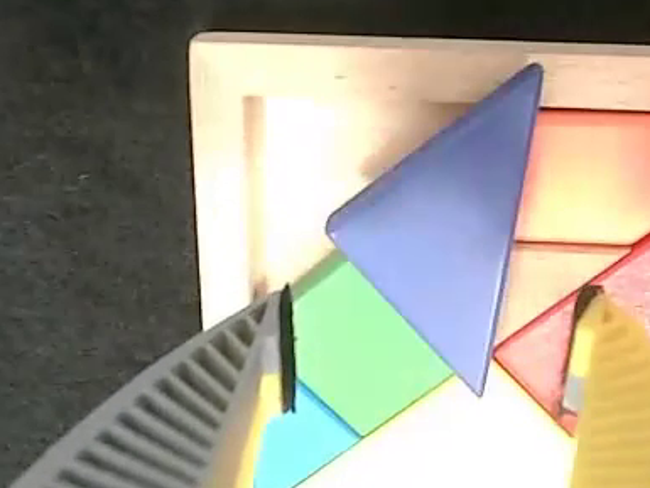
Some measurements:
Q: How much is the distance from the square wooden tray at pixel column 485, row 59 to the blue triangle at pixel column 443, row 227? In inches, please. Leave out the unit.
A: 1.2
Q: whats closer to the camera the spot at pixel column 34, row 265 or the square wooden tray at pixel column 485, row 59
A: square wooden tray at pixel column 485, row 59
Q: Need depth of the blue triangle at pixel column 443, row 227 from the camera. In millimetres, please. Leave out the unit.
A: 133
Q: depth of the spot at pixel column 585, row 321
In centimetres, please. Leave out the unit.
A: 12.0
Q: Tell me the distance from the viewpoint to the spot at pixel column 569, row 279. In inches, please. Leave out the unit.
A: 5.9
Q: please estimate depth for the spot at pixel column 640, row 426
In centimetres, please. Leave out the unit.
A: 9.6
